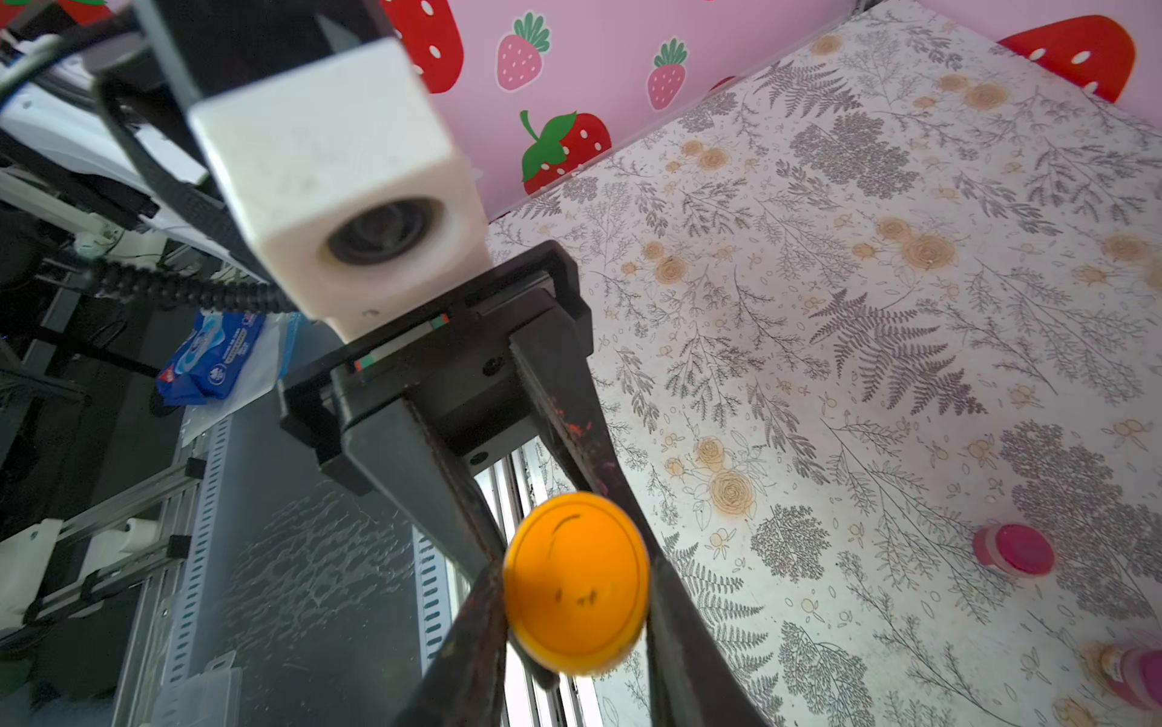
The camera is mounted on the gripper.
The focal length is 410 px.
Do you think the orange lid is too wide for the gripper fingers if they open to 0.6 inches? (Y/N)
Y.
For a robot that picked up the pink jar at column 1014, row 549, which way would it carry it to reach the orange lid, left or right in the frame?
Left.
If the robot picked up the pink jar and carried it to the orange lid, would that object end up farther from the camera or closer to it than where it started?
Closer.
